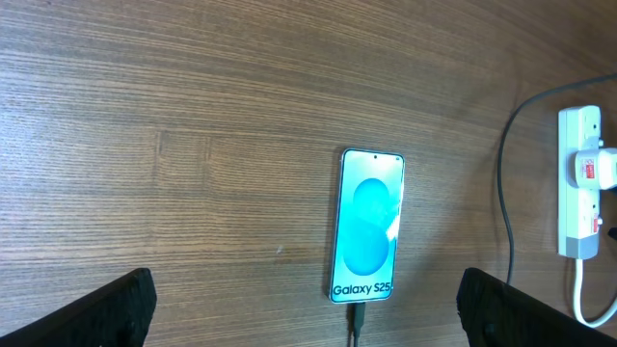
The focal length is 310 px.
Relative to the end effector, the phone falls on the right.
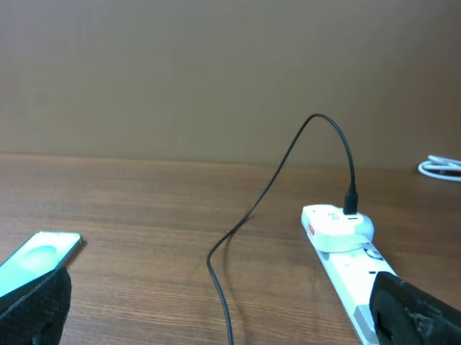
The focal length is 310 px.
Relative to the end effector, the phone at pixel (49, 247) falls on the left.
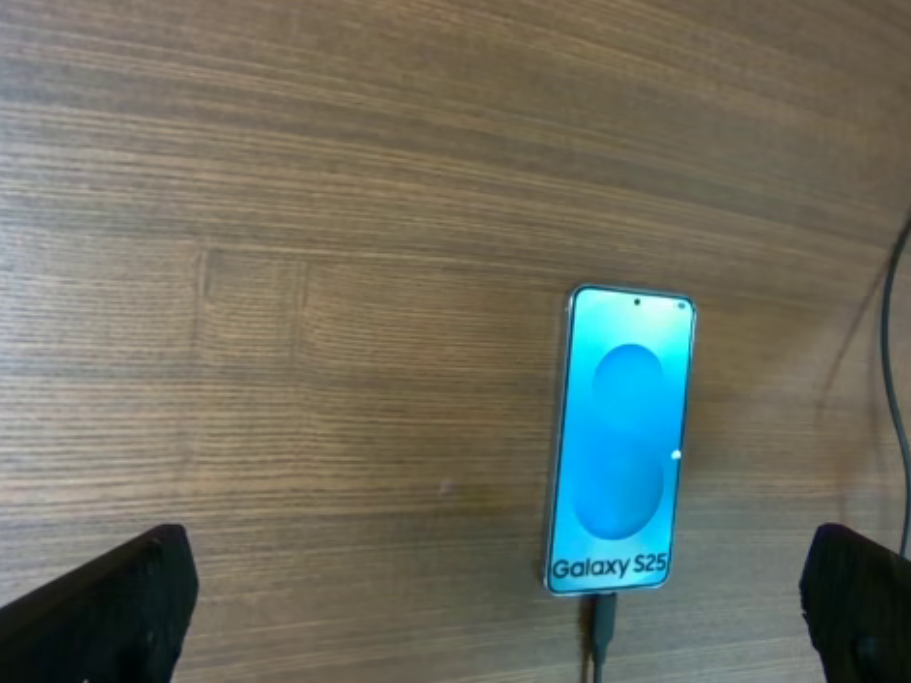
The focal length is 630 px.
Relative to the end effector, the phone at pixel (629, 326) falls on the right.
